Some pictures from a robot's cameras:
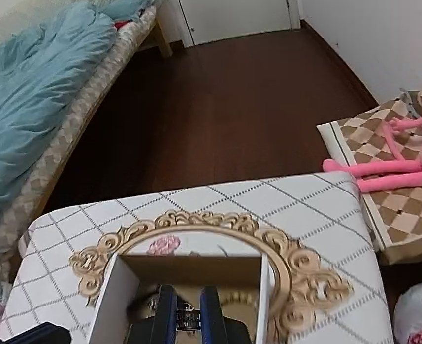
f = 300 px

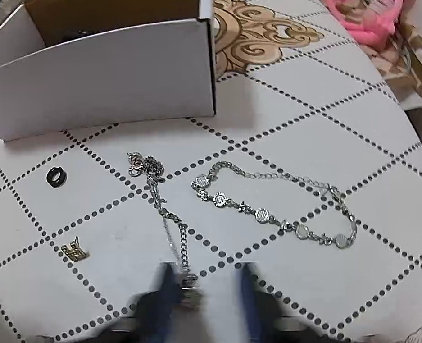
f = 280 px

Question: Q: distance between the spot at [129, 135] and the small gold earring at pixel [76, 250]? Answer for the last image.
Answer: Roughly 0.3 feet

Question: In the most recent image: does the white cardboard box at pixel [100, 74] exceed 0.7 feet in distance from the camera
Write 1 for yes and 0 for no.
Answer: 0

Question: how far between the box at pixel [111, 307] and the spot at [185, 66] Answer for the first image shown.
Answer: Roughly 6.3 feet

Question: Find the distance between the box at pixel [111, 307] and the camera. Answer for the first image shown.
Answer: Roughly 1.0 feet

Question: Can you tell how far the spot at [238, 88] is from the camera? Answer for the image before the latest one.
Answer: Roughly 5.3 feet

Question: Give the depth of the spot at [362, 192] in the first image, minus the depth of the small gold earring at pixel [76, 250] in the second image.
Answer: 1.8 feet

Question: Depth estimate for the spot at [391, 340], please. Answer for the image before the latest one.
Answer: Roughly 0.9 feet

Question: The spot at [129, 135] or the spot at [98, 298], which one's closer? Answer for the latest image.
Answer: The spot at [98, 298]

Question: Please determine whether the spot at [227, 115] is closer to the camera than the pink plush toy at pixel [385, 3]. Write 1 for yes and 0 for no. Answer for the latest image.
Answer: 1

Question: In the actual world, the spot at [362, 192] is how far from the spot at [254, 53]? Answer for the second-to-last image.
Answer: Roughly 5.0 feet

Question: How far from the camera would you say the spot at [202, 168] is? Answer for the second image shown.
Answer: Roughly 0.5 feet

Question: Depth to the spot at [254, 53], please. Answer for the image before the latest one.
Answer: Roughly 6.4 feet

